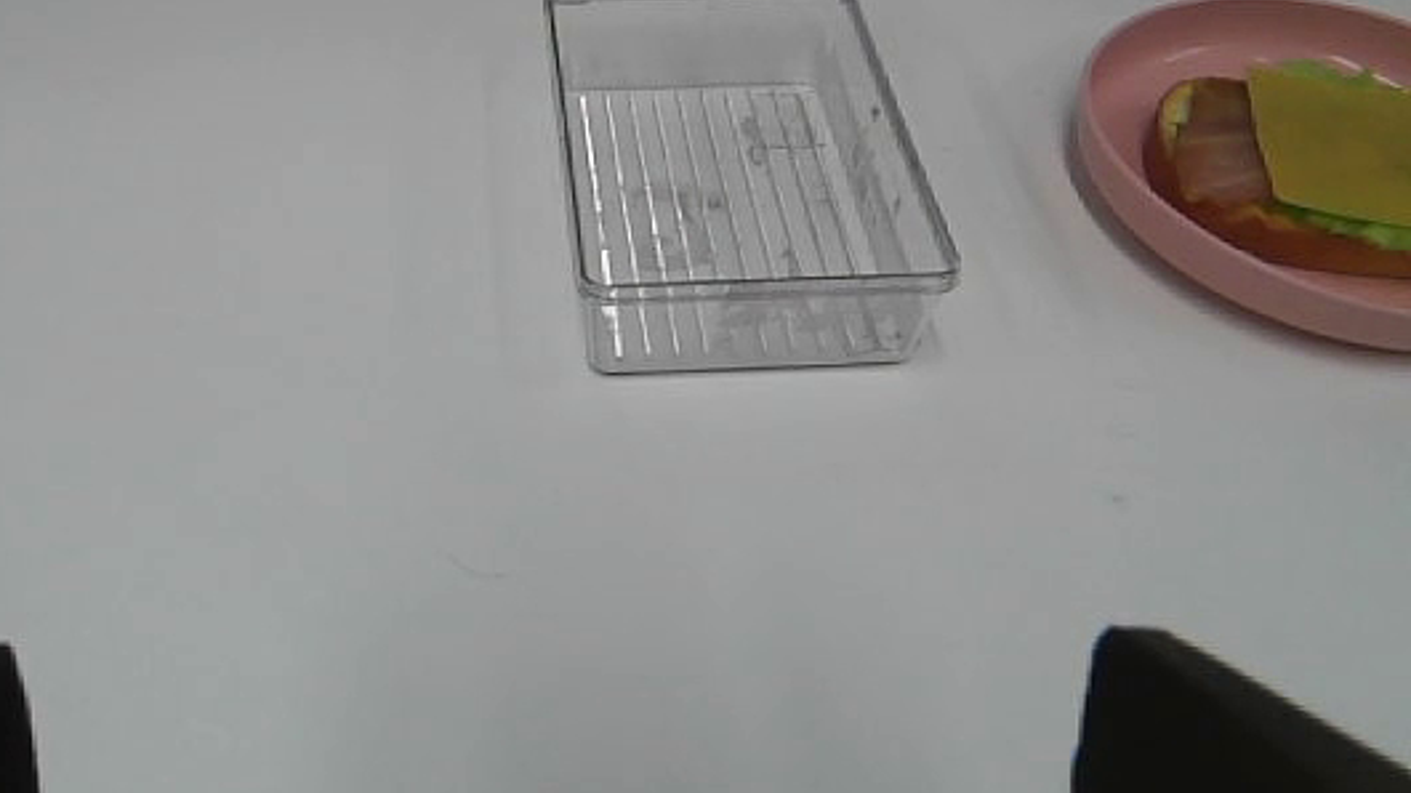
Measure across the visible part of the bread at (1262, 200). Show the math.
Real size ≈ 10.1 cm
Opposite edges: (1162, 98), (1332, 271)
Size in the image = √((1332 - 1162)² + (271 - 98)²) = 243 px
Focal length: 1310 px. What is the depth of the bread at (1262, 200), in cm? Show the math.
Distance = focal length · real size / size in the image = 1310 · 10.1 / 243 = 54.4 cm
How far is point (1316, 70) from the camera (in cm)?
56.6
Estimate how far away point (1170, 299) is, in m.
0.513
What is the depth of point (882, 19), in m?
0.637
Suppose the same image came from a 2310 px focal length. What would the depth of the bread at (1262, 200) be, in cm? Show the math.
Distance = focal length · real size / size in the image = 2310 · 10.1 / 243 = 96.0 cm
